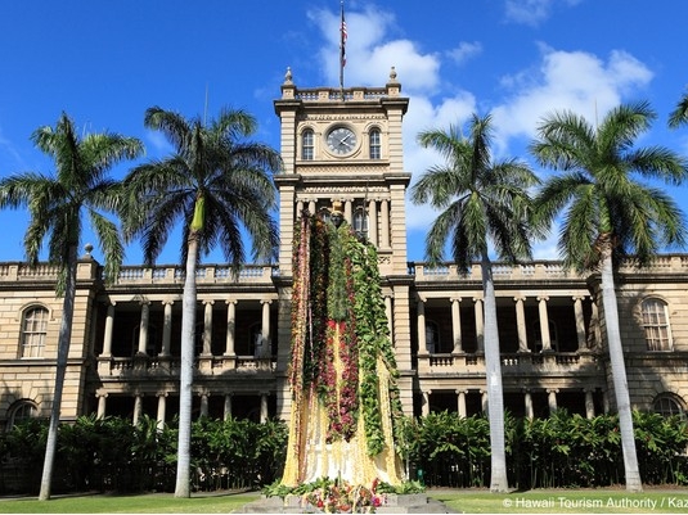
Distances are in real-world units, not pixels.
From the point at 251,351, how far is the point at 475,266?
37.7 ft

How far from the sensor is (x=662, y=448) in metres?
24.2

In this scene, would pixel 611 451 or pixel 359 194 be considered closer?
pixel 611 451

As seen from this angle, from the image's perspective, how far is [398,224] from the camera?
3090 centimetres

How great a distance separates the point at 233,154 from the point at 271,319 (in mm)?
12408

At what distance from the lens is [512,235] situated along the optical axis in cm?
2365

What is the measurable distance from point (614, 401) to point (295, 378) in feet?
66.2

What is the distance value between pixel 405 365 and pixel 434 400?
14.2 ft

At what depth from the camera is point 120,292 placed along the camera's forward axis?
32225 millimetres

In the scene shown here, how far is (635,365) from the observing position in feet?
97.8

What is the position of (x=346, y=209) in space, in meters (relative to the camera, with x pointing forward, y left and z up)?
(31.49, -0.11, 2.11)

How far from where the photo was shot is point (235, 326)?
34347mm

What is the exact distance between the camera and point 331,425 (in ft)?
45.1

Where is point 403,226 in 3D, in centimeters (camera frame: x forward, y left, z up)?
(3089, -257, 134)

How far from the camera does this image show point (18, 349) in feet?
100

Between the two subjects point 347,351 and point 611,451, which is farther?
point 611,451

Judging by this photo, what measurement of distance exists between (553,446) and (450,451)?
11.3 ft

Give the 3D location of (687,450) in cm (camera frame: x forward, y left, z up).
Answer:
(2884, -1386, -779)

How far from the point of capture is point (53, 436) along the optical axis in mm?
22050

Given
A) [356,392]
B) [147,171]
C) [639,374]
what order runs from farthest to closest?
1. [639,374]
2. [147,171]
3. [356,392]

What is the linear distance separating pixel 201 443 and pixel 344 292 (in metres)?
12.1

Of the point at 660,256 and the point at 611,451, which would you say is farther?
the point at 660,256

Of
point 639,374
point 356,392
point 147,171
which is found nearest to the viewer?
point 356,392
